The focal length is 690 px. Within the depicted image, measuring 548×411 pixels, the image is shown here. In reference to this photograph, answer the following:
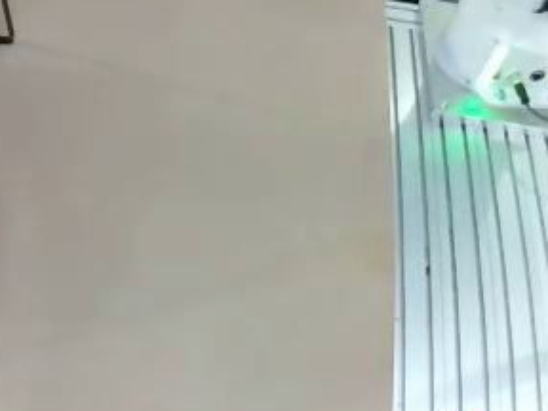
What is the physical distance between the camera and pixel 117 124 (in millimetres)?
628

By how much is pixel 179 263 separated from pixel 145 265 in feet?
0.09

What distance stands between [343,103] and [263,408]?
319mm

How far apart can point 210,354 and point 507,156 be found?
52.6cm

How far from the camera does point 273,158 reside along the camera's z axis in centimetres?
62.4

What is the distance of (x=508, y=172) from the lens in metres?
0.85

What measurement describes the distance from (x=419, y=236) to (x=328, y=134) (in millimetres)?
196

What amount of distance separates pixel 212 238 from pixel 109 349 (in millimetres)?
127

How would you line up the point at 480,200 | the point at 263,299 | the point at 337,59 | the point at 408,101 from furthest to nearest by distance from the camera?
the point at 408,101 > the point at 480,200 > the point at 337,59 > the point at 263,299

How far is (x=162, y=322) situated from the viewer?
51.7 cm

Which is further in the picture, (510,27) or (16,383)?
(510,27)

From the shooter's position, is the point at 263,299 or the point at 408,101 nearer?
the point at 263,299

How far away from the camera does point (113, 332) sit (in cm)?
50.6

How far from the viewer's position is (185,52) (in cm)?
69.4

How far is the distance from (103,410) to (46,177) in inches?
8.65

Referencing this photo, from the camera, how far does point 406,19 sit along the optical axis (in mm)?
1004

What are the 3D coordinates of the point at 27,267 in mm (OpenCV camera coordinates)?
(-197, 49, 528)

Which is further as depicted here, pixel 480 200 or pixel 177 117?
pixel 480 200

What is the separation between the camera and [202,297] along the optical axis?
0.53m

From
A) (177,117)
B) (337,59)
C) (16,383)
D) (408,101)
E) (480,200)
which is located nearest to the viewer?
(16,383)

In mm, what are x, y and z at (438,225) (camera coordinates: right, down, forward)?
(190, 22, 784)

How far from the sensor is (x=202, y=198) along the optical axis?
1.931 feet

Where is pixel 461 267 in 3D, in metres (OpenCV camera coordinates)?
(0.211, 0.067, 0.754)
